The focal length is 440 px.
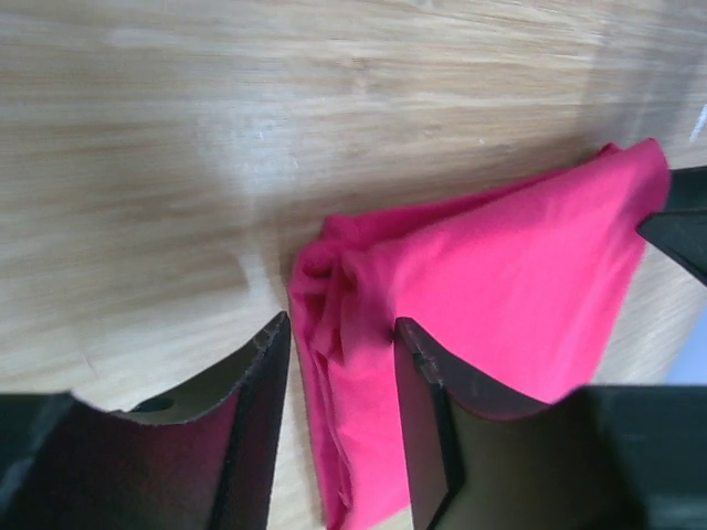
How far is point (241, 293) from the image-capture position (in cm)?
15.6

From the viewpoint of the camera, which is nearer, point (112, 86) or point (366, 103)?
point (112, 86)

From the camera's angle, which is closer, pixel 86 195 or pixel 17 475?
pixel 17 475

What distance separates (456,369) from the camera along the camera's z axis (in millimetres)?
94

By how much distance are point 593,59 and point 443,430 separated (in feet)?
0.714

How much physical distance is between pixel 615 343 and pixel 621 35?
322 mm

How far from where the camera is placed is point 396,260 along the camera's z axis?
15.1cm

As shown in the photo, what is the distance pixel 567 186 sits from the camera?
0.657 ft

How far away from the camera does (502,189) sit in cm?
21.3

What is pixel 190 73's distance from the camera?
11.6cm

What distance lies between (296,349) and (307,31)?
119 mm

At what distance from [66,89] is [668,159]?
1.212ft

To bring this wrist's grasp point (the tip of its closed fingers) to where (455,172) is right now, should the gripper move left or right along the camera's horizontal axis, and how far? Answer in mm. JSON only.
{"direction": "right", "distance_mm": 48}

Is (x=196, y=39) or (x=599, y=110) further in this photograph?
(x=599, y=110)

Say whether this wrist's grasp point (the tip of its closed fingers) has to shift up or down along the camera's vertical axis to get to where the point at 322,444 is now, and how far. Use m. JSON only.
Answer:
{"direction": "down", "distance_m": 0.065}

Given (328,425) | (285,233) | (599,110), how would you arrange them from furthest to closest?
(599,110)
(328,425)
(285,233)

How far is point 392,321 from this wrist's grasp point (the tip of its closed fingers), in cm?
1.8

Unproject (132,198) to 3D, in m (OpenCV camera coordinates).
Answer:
(-0.063, -0.020, 0.122)

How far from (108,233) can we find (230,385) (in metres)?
0.068

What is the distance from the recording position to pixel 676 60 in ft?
0.852

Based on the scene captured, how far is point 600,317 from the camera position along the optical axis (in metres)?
0.275

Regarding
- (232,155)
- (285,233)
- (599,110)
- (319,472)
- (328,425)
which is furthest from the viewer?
(599,110)

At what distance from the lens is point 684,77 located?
0.901ft

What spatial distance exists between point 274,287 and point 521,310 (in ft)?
0.416

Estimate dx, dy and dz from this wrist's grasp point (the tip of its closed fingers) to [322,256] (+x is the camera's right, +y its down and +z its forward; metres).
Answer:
(-0.008, -0.022, 0.008)

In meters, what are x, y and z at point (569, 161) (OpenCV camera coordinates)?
(0.120, -0.059, 0.241)

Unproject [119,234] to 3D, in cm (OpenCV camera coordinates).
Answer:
(-6.8, -0.9, 12.4)
